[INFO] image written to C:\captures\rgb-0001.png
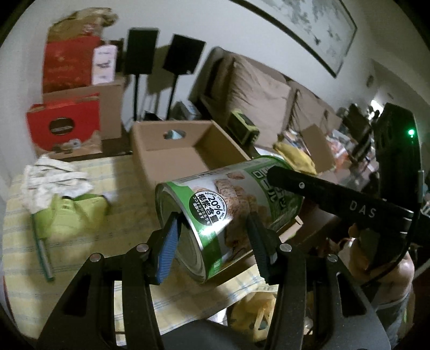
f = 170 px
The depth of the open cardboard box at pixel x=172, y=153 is 0.440 m.
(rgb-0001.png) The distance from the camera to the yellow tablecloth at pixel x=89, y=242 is 0.210 m.
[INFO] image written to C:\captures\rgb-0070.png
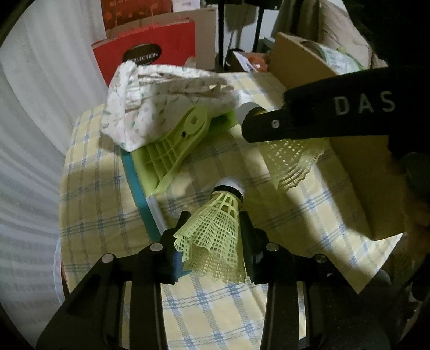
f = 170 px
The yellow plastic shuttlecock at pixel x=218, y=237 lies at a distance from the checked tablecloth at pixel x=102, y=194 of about 0.150 m.
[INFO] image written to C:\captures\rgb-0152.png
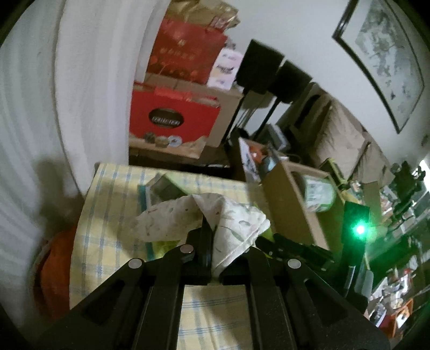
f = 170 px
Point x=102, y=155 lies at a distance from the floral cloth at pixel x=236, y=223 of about 0.377 m.
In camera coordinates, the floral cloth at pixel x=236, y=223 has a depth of 0.095 m.
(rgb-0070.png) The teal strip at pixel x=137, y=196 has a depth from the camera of 0.157 m.
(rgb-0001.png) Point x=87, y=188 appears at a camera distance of 0.251 m.
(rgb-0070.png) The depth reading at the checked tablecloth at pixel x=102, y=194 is 0.161 m.
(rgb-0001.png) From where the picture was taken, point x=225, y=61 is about 0.851 m away.
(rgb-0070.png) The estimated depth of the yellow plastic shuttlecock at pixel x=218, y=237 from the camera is 0.090 m.
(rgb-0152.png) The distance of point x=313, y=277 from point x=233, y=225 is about 0.054 m.
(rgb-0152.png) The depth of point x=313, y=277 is 0.054 m.
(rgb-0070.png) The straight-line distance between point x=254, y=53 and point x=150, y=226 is 0.744 m.
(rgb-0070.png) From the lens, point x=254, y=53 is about 0.561 m away.
